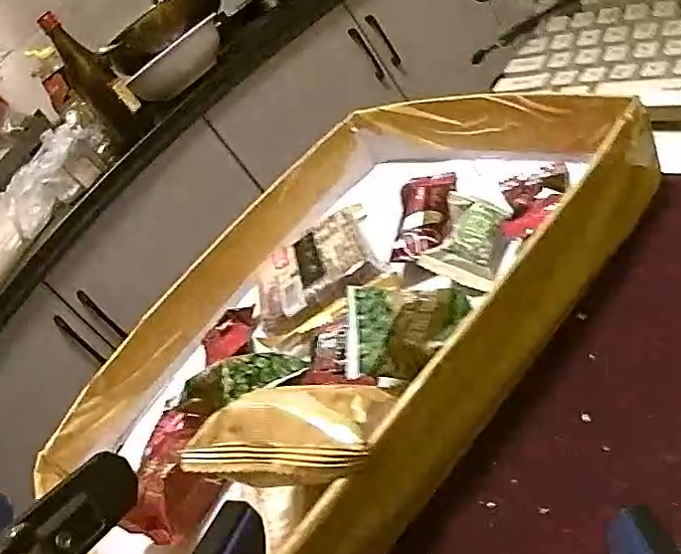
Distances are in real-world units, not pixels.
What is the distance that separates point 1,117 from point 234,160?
620mm

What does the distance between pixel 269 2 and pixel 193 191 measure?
1.584 ft

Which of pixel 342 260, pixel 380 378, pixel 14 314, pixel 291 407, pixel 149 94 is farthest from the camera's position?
pixel 149 94

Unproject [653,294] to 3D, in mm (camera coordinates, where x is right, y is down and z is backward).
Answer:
(119, 5, -212)

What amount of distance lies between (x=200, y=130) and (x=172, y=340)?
0.722m

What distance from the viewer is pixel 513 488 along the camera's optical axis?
0.188 metres

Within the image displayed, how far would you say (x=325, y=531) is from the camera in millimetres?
173

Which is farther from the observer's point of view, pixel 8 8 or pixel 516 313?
pixel 8 8

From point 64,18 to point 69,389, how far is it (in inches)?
36.09

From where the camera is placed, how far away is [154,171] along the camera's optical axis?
0.983 metres

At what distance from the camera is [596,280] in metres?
0.236

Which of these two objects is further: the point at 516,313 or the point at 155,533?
the point at 155,533

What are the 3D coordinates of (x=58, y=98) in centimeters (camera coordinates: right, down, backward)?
(-54.8, -34.9, -105.6)

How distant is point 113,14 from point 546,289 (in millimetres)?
1479

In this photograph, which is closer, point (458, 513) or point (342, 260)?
point (458, 513)

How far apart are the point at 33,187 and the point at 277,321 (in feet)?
2.715

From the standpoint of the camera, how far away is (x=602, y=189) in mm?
222

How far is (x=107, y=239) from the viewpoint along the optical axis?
950 mm

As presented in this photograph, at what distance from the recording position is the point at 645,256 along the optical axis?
229mm

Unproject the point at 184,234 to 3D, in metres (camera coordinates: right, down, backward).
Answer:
(-0.268, -0.076, -1.025)

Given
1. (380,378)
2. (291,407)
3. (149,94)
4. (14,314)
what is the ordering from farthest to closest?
(149,94) > (14,314) > (380,378) > (291,407)

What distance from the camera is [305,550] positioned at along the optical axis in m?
0.169

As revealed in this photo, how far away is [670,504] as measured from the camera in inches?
5.91
